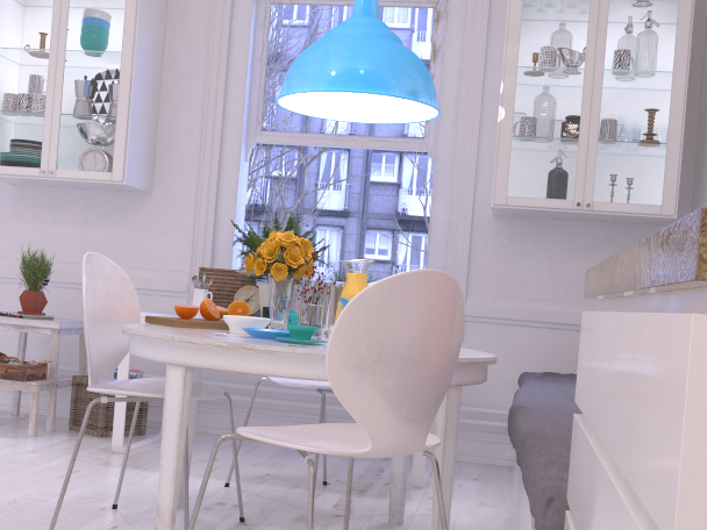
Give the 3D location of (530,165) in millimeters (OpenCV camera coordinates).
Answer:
(812, -455, 4789)

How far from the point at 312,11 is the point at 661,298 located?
190 inches

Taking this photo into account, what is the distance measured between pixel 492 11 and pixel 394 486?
271cm

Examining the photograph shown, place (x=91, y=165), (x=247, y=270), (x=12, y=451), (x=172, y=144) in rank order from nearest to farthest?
(x=247, y=270)
(x=12, y=451)
(x=91, y=165)
(x=172, y=144)

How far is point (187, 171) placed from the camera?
545 centimetres

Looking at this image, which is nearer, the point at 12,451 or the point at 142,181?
the point at 12,451

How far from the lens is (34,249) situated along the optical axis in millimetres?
5569

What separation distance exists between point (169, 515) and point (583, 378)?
154cm

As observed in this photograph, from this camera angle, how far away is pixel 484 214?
205 inches

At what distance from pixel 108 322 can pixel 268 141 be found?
245 centimetres

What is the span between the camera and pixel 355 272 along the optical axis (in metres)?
3.32

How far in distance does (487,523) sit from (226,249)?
233 cm

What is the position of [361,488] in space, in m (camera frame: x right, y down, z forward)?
(0.03, 0.90, 4.13)

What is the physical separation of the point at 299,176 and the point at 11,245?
355 centimetres

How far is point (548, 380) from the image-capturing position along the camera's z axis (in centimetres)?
438

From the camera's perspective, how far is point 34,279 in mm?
5088

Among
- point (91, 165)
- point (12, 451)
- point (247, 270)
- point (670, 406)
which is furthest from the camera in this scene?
point (91, 165)

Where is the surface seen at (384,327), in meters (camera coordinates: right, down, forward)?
(0.06, 0.13, 2.17)

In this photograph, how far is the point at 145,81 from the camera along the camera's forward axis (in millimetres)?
5282

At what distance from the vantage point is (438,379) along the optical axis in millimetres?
2306

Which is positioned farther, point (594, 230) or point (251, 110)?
point (251, 110)

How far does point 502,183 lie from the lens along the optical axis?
4.80m

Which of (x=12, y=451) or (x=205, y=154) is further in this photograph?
(x=205, y=154)
